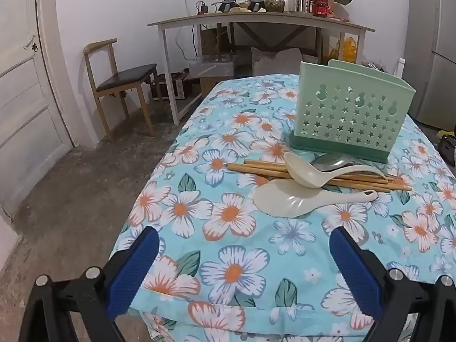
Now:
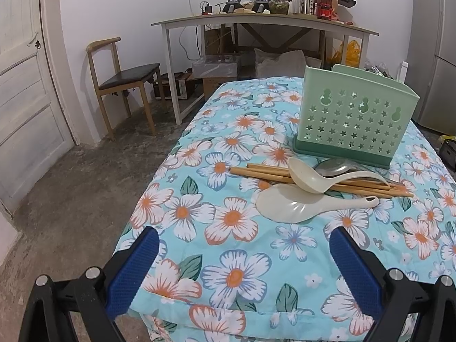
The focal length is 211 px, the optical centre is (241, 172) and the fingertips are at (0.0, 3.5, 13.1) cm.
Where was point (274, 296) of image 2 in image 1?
[273, 291]
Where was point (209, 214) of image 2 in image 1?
[206, 210]
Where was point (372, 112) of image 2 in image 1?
[369, 106]
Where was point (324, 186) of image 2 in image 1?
[322, 181]
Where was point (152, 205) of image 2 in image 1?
[150, 202]
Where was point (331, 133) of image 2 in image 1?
[328, 128]
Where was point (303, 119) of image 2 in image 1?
[299, 114]
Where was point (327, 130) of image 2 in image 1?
[324, 125]
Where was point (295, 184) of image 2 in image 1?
[292, 178]
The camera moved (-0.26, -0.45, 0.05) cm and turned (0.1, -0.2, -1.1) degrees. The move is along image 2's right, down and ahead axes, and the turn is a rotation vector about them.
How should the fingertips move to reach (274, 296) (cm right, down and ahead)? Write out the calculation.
Same point in image 1: (273, 291)
Lens distortion: too large to triangulate
Depth by eye ≈ 17.1 cm
Right of the camera ≈ 3.0 cm
Down from the camera ≈ 11.6 cm
From the fingertips = (right, down, depth) − fingertips = (3.0, 11.6, 17.1) − (0.0, 3.5, 13.1) = (3.0, 8.1, 4.0) cm
Between the fingers? no
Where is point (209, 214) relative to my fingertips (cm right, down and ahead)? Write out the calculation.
Same point in image 1: (206, 210)
Lens distortion: small
Corrected for the turn = (206, 210) rotated by (-0.1, 0.2, 1.1) degrees = (206, 210)
Parallax in y = 210 − 214 = -4 px, too small to triangulate
Depth by eye ≈ 24.3 cm
Right of the camera ≈ -3.8 cm
Down from the camera ≈ 5.0 cm
From the fingertips = (right, down, depth) − fingertips = (-3.8, 5.0, 24.3) − (0.0, 3.5, 13.1) = (-3.8, 1.5, 11.2) cm
Between the fingers? no
